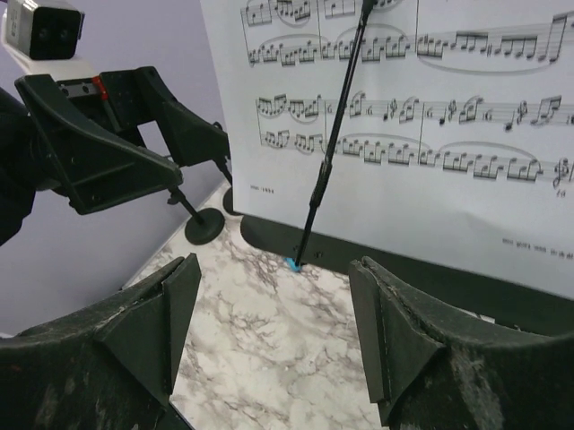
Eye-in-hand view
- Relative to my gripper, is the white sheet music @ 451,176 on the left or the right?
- Right
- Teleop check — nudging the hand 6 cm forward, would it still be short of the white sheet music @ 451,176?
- No
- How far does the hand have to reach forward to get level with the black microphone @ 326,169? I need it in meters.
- 0.057 m
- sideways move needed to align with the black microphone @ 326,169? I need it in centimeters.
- Right by 2.5 cm
